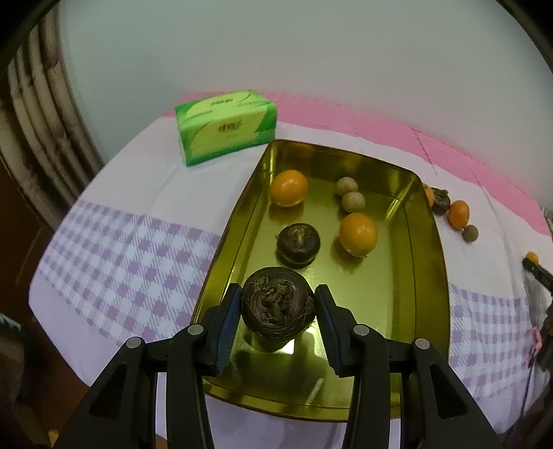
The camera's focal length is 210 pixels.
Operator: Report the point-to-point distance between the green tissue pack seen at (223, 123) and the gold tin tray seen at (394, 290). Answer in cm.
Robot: That's roughly 26.6 centimetres.
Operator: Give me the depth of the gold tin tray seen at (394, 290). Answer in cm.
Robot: The gold tin tray seen at (394, 290) sits about 17.2 centimetres away.
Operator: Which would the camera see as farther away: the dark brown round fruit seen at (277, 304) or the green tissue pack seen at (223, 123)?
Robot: That's the green tissue pack.
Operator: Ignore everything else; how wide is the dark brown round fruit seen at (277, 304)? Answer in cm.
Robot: 3.8 centimetres wide.
